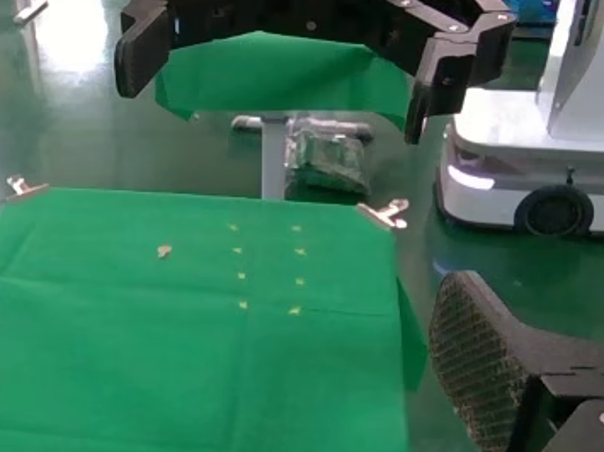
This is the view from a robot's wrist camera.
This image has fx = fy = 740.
What is the depth value of the point at x=9, y=415? -> 0.69m
Could you estimate how far the point at x=70, y=395 is from the camera? -> 0.72m
Depth reading at the point at x=472, y=129? -> 2.04m
How far away from the viewer does the point at x=291, y=435 sit? -> 0.72m
Length of the straight line joining the point at x=472, y=129 and the point at x=9, y=415? -> 1.58m
Need depth of the point at x=575, y=2 from the camera. -> 1.88m
How far is the point at x=436, y=231 from where the picture was taken? -> 2.12m
